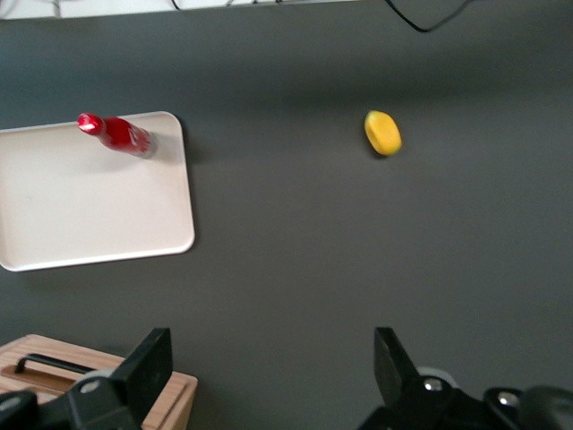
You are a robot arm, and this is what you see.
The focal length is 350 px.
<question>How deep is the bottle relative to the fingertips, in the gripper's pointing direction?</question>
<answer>347 mm</answer>
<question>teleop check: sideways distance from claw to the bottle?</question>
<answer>241 mm to the left</answer>
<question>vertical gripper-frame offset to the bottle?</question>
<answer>128 mm up</answer>
